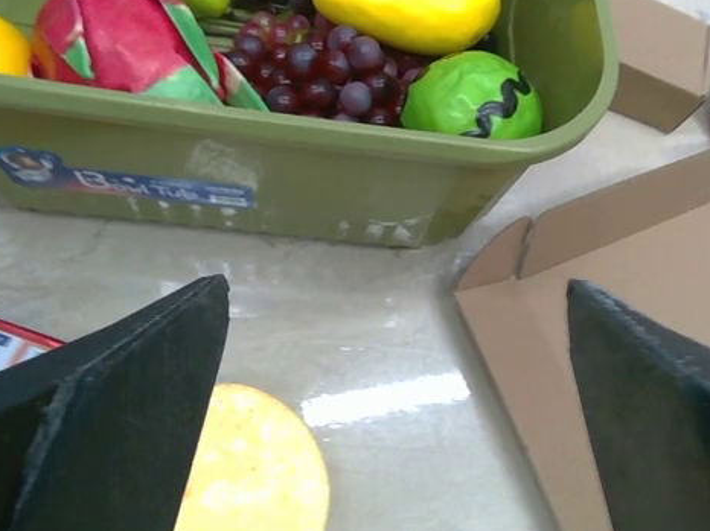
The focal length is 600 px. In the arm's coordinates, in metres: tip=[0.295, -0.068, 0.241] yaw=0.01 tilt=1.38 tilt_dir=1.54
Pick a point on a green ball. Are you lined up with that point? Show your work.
Green ball: pixel (473, 95)
Where the gripper would land if lowered vertically: (329, 430)
Offset right in the image ≈ 0.053 m
Offset up in the image ≈ 0.147 m
Image right, in the arm's axes = (cos(yaw), sin(yaw)) = (cos(0.01), sin(0.01)) = (1.000, 0.010)
Image up, in the arm's axes = (-sin(yaw), cos(yaw)) = (-0.010, 1.000)
Move = offset right × image right + offset up × image up = 0.053 × (1.000, 0.010) + 0.147 × (-0.010, 1.000) = (0.052, 0.148) m
New position = tip + move = (0.295, -0.068) + (0.052, 0.148) = (0.347, 0.080) m
Distance to move = √(0.052² + 0.148²) = 0.157 m
Lined up (within 0.02 m)? 0.157 ≥ 0.02, so no
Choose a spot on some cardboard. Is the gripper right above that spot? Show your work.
Cardboard: pixel (663, 43)
Where the gripper would land if lowered vertically: (329, 430)
Offset right in the image ≈ 0.246 m
Offset up in the image ≈ 0.300 m
Image right, in the arm's axes = (cos(yaw), sin(yaw)) = (cos(0.01), sin(0.01)) = (1.000, 0.010)
Image up, in the arm's axes = (-sin(yaw), cos(yaw)) = (-0.010, 1.000)
Move = offset right × image right + offset up × image up = 0.246 × (1.000, 0.010) + 0.300 × (-0.010, 1.000) = (0.243, 0.302) m
New position = tip + move = (0.295, -0.068) + (0.243, 0.302) = (0.538, 0.234) m
Distance to move = √(0.243² + 0.302²) = 0.388 m
Lined up (within 0.02 m)? 0.388 ≥ 0.02, so no
